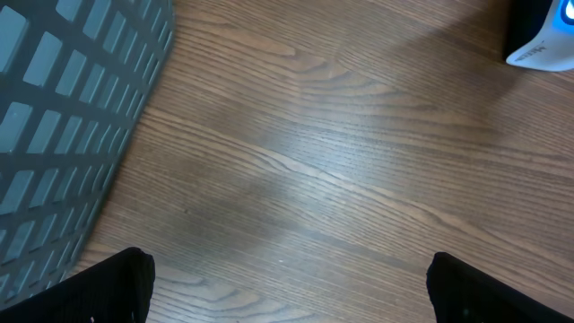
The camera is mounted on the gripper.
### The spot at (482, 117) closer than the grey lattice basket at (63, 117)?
no

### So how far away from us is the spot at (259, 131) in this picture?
0.337 m

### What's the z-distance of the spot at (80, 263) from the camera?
0.317 m

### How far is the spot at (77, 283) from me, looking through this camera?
0.068 m

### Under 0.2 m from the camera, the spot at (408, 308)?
no

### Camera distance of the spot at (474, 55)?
0.363 m

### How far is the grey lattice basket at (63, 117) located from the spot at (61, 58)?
0.038 m

